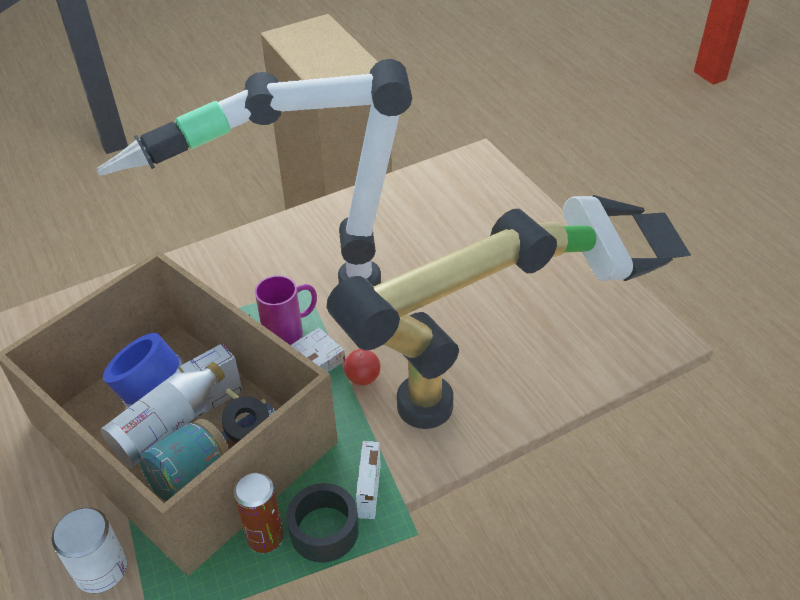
The distance from the camera to the surface at (358, 336) comes out to 1.15m.
The camera sees the bottle at (160, 413) at a depth of 1.23m.
Of the surface at (347, 371) and the jar at (182, 457), the more distant from the viewpoint is the surface at (347, 371).
The surface at (245, 291) appears at a camera distance of 1.63m.
The estimated distance from the surface at (186, 316) to the bottle at (160, 413) is 0.31m.
With the surface at (239, 387) set to zero depth, the surface at (750, 176) sits at 1.89m.
Looking through the camera, the surface at (417, 434) is about 1.40m away.
